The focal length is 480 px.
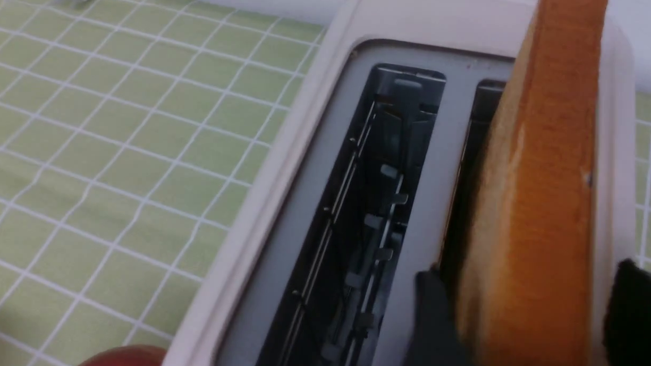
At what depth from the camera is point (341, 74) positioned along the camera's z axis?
7.77 inches

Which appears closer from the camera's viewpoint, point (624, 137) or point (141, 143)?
point (624, 137)

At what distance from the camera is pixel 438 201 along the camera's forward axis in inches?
6.44

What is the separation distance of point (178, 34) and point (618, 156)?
0.421 meters

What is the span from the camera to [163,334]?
309mm

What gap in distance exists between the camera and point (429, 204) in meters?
0.163

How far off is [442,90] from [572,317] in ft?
0.398

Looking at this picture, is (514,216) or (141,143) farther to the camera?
(141,143)

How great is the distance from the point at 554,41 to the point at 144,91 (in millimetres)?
385

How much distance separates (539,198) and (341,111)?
0.318 ft

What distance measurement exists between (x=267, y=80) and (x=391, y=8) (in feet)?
0.748

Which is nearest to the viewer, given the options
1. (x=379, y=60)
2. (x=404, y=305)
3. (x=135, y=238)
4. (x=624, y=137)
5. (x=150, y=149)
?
(x=404, y=305)

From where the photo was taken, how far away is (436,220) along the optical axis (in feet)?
0.523

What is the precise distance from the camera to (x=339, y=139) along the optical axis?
179mm

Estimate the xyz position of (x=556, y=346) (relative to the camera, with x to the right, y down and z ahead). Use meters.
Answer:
(0.044, 0.031, 0.090)

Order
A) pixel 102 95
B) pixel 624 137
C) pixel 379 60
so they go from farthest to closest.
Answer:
pixel 102 95 > pixel 379 60 > pixel 624 137

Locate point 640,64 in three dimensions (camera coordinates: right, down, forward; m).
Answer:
(0.241, -0.091, 0.365)

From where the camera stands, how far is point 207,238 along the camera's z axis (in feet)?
1.131

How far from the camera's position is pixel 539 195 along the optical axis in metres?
0.104

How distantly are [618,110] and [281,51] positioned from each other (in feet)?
1.072

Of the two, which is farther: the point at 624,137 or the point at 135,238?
the point at 135,238

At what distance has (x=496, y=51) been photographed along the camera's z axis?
0.197 meters

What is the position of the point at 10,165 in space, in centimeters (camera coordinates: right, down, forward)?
(-25.7, -1.4, 40.3)
